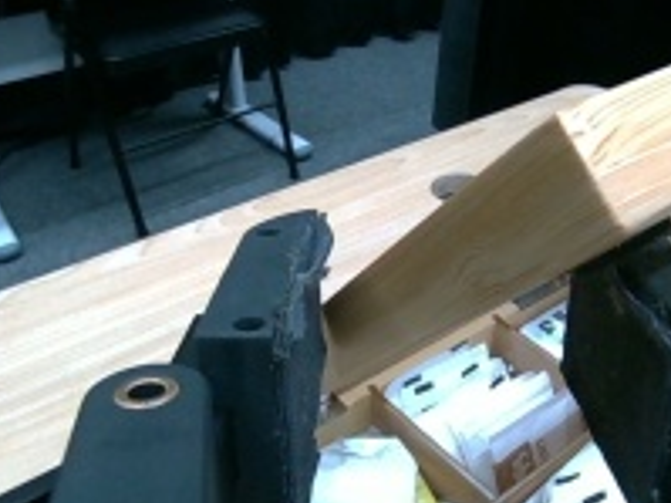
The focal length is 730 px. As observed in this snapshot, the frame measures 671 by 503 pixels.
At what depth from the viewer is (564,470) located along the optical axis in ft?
0.79

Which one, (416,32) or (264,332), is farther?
(416,32)

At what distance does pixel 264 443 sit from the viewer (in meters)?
0.08

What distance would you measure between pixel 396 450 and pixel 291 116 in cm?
212.7

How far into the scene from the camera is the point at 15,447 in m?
0.36

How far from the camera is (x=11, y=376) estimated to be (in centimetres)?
40.8

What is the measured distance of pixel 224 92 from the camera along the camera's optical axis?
90.19 inches

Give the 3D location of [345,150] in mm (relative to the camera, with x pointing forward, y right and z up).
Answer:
(2136, 34, 289)

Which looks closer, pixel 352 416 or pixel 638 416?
pixel 638 416

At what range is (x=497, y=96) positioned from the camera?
1.54 meters

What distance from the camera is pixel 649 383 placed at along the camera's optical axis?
81 mm

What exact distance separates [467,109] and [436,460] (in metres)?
1.39

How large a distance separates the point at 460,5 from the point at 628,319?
1.50 meters

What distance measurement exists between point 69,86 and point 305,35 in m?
1.00

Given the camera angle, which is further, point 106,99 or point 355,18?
point 355,18

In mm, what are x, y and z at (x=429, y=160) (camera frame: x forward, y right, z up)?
(602, 79, 74)

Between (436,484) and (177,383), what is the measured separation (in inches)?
8.02

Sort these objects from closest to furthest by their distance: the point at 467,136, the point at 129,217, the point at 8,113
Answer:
the point at 467,136 → the point at 129,217 → the point at 8,113

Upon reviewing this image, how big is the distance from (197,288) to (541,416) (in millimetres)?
257

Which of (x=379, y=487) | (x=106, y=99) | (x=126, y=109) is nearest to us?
(x=379, y=487)

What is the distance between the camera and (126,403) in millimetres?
73

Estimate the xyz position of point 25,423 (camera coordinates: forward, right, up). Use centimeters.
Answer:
(37.9, -15.6, -8.7)

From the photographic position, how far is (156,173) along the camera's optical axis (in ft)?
6.71
